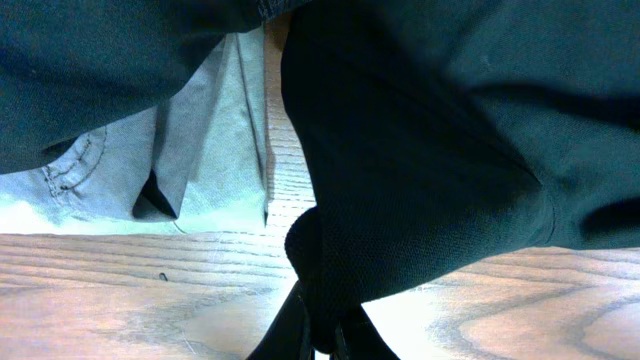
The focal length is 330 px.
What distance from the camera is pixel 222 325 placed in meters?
0.221

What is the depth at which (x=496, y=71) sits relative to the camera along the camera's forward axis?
18.1 cm

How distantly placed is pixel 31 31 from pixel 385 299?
0.219 metres

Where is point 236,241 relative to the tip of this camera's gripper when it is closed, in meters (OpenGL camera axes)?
(-0.052, -0.004, -0.108)

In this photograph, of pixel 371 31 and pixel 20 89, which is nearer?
pixel 20 89

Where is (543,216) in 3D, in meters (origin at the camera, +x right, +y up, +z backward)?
(0.134, -0.022, -0.195)

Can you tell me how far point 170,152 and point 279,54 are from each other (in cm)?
7.7

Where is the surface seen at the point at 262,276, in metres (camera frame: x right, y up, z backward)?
(-0.039, -0.063, -0.212)

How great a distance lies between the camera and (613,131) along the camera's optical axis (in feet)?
0.633

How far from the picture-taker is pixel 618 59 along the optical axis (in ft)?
0.597

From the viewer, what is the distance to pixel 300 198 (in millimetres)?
197

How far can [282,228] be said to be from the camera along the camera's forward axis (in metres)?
0.202

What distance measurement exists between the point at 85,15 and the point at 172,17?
0.069ft

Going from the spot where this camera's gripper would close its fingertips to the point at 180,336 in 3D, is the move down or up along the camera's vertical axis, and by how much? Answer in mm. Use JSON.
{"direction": "down", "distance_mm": 74}

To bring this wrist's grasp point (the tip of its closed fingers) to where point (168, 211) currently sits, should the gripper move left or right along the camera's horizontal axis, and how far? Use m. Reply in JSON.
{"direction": "left", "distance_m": 0.065}

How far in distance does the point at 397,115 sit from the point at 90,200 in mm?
151

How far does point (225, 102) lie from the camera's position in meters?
0.156

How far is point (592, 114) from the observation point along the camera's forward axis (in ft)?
0.628

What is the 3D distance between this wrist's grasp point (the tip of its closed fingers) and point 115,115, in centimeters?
8.4

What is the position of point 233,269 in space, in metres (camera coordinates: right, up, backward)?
(-0.057, -0.057, -0.209)

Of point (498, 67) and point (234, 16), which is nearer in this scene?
point (234, 16)

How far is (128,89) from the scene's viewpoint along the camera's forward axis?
3.96 inches

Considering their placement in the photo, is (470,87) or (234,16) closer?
(234,16)

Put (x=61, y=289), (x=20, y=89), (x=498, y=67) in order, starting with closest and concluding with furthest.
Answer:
(x=20, y=89) → (x=498, y=67) → (x=61, y=289)

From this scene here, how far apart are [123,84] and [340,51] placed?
0.357 ft

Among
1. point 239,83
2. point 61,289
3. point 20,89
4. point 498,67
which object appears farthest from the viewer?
point 61,289
